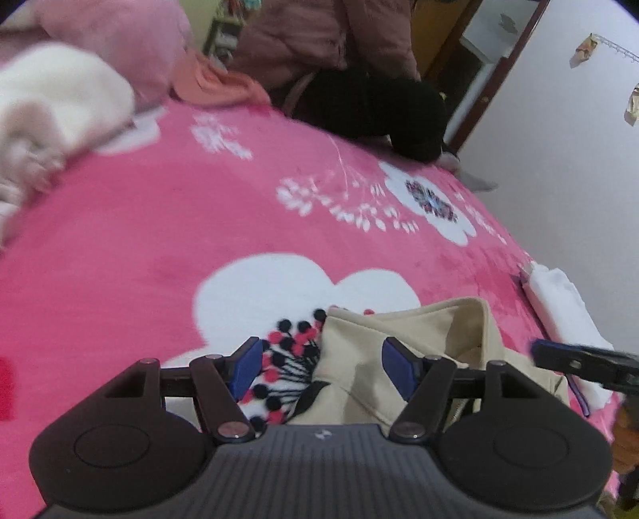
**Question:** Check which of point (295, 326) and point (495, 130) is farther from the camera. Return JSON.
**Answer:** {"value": "point (495, 130)"}

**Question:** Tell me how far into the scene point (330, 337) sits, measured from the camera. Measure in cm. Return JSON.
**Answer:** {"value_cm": 19.1}

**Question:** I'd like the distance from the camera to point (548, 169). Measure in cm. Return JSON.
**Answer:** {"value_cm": 112.1}

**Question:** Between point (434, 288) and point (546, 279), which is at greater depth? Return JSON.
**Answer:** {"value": "point (546, 279)"}

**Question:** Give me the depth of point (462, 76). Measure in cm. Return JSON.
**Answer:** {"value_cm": 233.2}

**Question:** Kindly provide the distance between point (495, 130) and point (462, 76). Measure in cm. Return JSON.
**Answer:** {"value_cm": 155.4}

